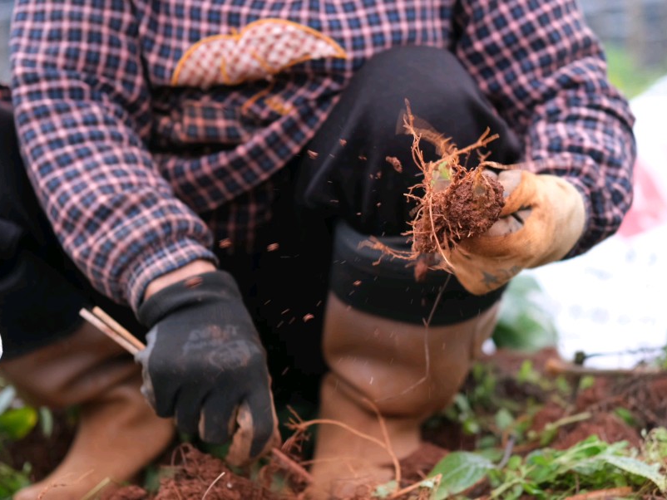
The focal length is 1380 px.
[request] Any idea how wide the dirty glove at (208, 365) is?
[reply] around 0.11 m
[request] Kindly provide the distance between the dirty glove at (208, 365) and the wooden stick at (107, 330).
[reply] around 0.12 m
